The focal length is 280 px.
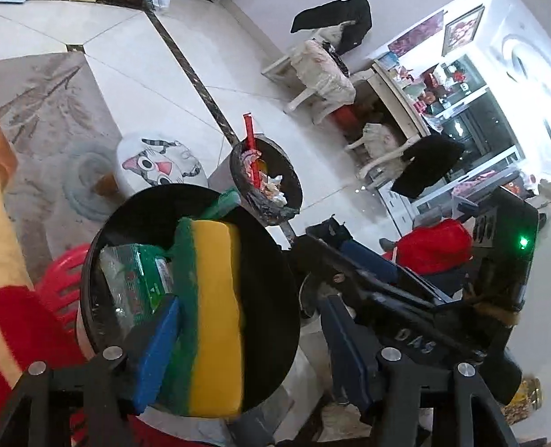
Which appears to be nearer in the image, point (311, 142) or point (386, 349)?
point (386, 349)

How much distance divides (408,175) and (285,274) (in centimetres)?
233.9

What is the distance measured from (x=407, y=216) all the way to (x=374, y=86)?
1894 millimetres

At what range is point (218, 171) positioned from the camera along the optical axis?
731mm

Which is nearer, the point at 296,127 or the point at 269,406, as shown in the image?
the point at 269,406

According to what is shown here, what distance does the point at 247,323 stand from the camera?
0.969ft

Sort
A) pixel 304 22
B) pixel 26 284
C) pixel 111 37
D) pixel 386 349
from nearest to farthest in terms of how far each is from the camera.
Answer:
pixel 386 349
pixel 26 284
pixel 111 37
pixel 304 22

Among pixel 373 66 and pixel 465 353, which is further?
pixel 373 66

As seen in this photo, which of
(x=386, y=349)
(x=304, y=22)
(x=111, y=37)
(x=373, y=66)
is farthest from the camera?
(x=373, y=66)

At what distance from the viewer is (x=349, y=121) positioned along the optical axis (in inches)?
111.12

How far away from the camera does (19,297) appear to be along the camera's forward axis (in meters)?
0.096

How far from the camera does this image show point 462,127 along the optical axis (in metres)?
3.603

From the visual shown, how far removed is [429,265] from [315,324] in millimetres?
560

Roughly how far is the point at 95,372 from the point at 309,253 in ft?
0.418

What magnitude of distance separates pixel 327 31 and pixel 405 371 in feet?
7.668

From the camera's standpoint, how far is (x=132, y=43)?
1.022 m

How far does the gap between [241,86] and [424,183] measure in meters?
1.796

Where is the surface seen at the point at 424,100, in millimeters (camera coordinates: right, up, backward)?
(1596, 1300, -2371)

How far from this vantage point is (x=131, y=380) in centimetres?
6.1

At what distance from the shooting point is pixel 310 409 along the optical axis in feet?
2.815

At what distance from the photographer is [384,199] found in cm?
292.1

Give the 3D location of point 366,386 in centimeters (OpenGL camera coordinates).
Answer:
(2.8, -4.7, -6.6)

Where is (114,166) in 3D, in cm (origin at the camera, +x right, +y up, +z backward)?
(-36.5, 13.6, -54.3)
